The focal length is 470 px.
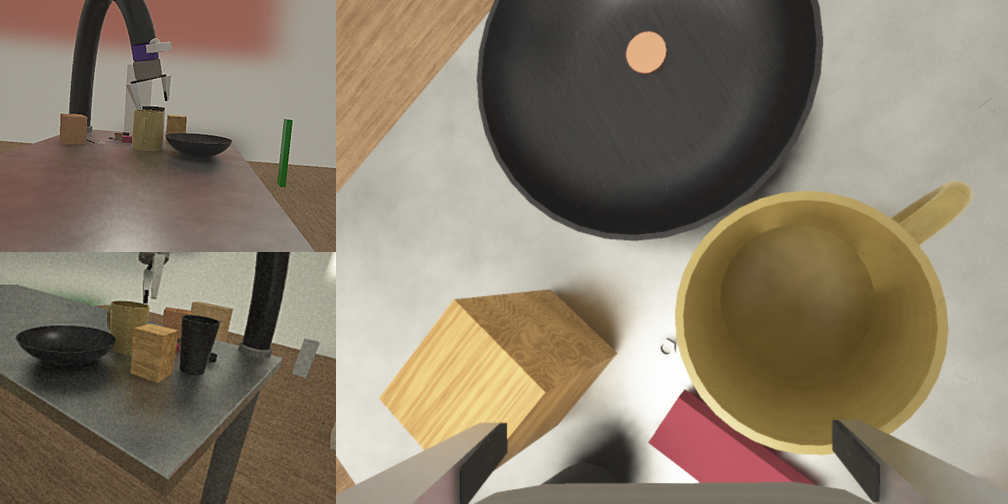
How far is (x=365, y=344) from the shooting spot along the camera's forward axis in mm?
319

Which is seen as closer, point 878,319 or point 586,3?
point 878,319

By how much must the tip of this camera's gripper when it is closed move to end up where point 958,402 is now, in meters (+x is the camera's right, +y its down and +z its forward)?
(0.145, 0.018, 0.089)

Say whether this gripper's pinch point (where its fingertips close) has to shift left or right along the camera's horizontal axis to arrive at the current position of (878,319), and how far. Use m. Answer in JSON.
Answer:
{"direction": "right", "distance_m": 0.102}

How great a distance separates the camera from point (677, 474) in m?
0.27

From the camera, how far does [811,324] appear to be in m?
0.25

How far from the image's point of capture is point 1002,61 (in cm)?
23.5

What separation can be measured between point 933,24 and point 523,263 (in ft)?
0.87

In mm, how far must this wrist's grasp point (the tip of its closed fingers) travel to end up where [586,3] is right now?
244

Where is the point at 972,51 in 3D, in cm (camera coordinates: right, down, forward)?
(15.3, -10.3, 23.8)

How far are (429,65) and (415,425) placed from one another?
145.2cm

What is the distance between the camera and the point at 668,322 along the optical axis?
0.27m

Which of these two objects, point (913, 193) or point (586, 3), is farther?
point (586, 3)

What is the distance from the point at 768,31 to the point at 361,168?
0.28 meters

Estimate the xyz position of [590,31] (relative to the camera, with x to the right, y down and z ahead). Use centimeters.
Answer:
(-4.9, -13.1, 27.9)

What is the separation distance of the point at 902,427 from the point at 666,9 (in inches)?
10.37

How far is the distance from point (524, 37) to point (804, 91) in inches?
6.38

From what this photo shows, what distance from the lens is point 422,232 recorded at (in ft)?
1.02

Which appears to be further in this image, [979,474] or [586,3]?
[586,3]

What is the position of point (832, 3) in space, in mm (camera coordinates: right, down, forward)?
(88, -135, 254)

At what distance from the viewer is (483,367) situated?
20.0cm

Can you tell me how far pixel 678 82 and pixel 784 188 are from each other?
0.283 feet

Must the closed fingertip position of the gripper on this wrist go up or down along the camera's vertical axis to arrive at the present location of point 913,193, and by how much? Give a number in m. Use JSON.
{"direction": "up", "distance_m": 0.088}

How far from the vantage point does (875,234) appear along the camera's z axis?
0.17m

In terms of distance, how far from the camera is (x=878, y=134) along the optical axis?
24.7 cm
